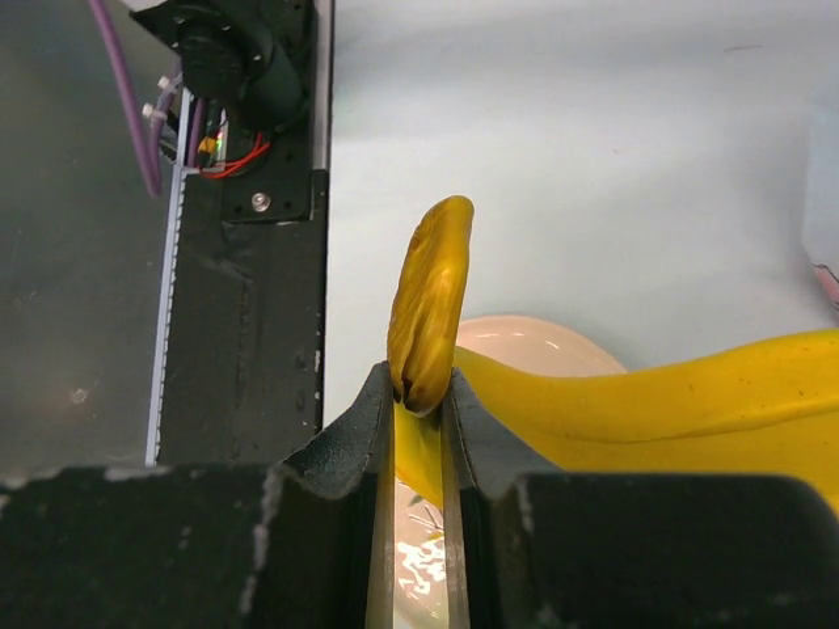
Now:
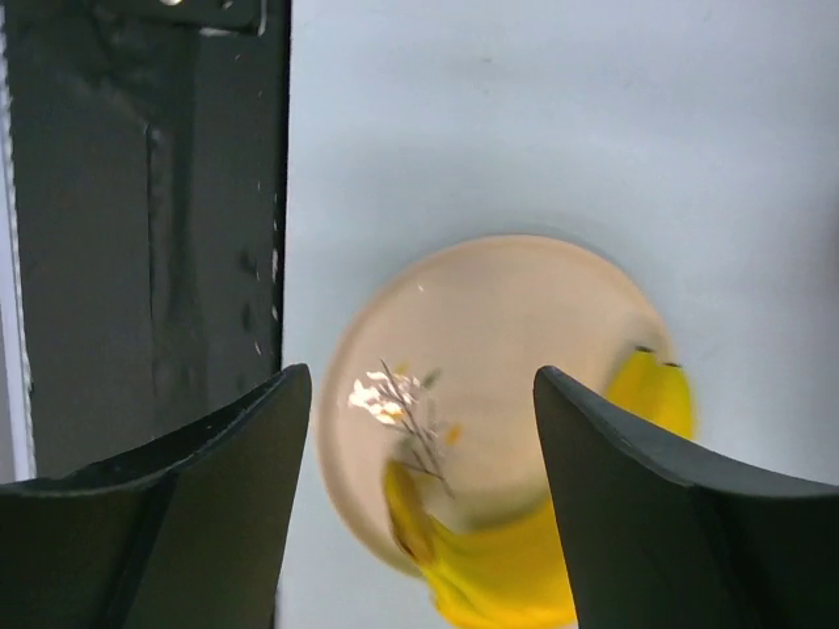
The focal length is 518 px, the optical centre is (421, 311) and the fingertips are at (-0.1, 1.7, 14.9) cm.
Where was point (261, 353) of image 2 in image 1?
[307, 425]
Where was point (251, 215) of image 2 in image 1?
[303, 327]
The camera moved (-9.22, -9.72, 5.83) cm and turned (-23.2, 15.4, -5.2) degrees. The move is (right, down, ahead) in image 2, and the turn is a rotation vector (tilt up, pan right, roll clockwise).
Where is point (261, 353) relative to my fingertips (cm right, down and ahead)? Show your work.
In image 1: (307, 425)
Lens distortion: small
Without the rotation = (307, 425) rotated by (23.2, -15.4, 5.2) degrees = (145, 193)
Shift in y = 193 − 353 = -160 px
Pixels from centre = 193 − 311 = -118 px
Depth = (focal length × move down − pixels from centre × move ahead) / shift = (518 × (-9.72) − (-118) × 5.83) / (-160) = (-5034.96 − (-687.94)) / (-160) = -4347.02 / (-160) = 27.2 cm
Right of the camera = (x − centre x) × depth / focal length = (261 − 421) × 27.2 / 518 = -8.4 cm
Down from the camera = (y − centre y) × depth / focal length = (353 − 311) × 27.2 / 518 = 2.2 cm
From the fingertips = (right, down, depth) − fingertips = (-8.4, 2.2, 27.2) − (-0.1, 1.7, 14.9) = (-8.3, 0.5, 12.3) cm
Between the fingers? no
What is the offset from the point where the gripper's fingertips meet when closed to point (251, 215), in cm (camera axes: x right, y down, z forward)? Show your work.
In image 1: (303, 327)
Lens distortion: small
Without the rotation = (303, 327) rotated by (23.2, -15.4, 5.2) degrees = (133, 75)
Shift in y = 75 − 215 = -140 px
Pixels from centre = 75 − 311 = -236 px
Depth = (focal length × move down − pixels from centre × move ahead) / shift = (518 × (-9.72) − (-236) × 5.83) / (-140) = (-5034.96 − (-1375.88)) / (-140) = -3659.08 / (-140) = 26.1 cm
Right of the camera = (x − centre x) × depth / focal length = (251 − 421) × 26.1 / 518 = -8.6 cm
Down from the camera = (y − centre y) × depth / focal length = (215 − 311) × 26.1 / 518 = -4.8 cm
From the fingertips = (right, down, depth) − fingertips = (-8.6, -4.8, 26.1) − (-0.1, 1.7, 14.9) = (-8.5, -6.5, 11.2) cm
Between the fingers? no
